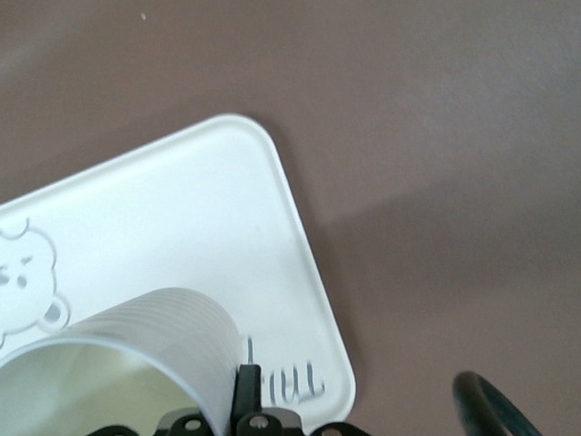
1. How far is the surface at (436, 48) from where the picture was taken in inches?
~11.2 inches.
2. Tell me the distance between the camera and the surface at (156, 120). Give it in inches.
~12.0 inches.
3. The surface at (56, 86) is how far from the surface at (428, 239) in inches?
~11.2 inches.
